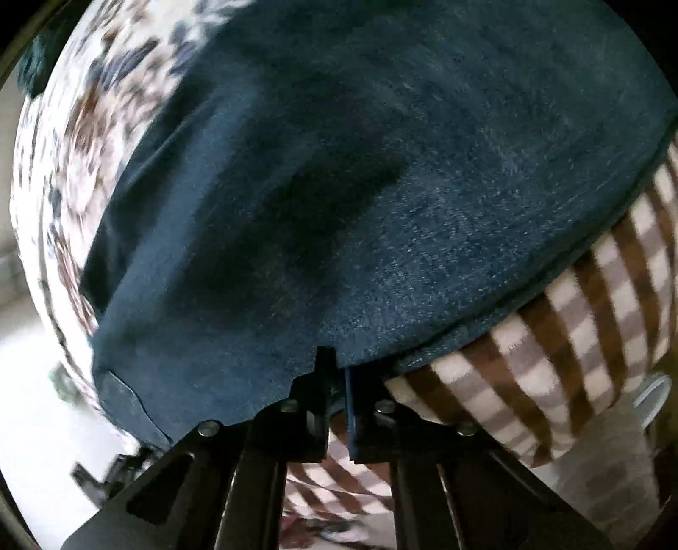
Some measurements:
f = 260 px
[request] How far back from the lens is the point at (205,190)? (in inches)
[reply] 4
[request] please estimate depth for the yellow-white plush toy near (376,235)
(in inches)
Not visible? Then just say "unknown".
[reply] unknown
